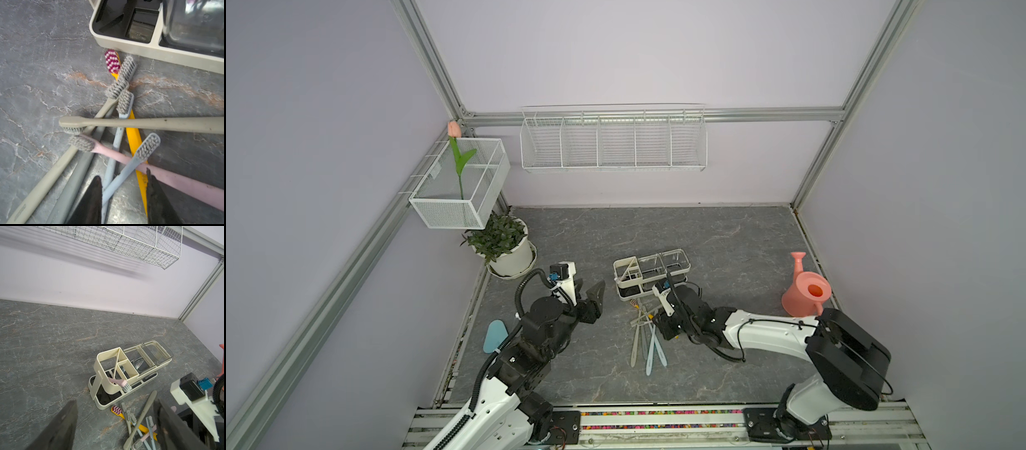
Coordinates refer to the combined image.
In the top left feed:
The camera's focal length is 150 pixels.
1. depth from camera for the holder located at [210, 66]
about 12.6 cm
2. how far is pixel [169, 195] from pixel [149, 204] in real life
about 5.3 cm
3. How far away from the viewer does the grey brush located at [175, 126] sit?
about 12.3 cm
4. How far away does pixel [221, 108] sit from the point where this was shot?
about 12.5 cm
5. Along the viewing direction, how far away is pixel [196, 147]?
about 12.7 cm
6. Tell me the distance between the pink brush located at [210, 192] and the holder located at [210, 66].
about 9.5 cm
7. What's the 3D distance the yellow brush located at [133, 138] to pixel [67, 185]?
about 7.6 cm
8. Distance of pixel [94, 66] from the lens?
about 16.8 cm
